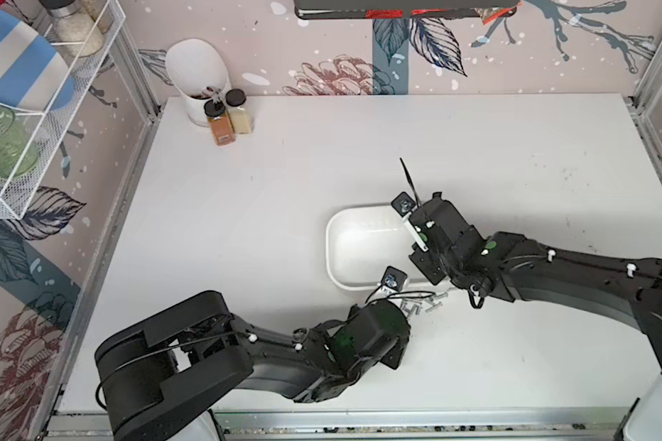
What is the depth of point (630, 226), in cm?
102.1
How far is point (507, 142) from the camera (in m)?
1.168
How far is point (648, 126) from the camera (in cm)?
125.0
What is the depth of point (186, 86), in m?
1.102
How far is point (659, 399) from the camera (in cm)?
55.5
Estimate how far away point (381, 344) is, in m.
0.688
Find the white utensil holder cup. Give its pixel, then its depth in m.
(196, 68), 1.129 m
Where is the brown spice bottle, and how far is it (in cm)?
(223, 131), 112.9 cm
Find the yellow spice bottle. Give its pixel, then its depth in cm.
(238, 109), 112.1 cm
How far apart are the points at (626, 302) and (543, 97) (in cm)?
81.9
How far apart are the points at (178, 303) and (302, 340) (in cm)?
18.6
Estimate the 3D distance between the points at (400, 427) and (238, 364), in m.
0.455
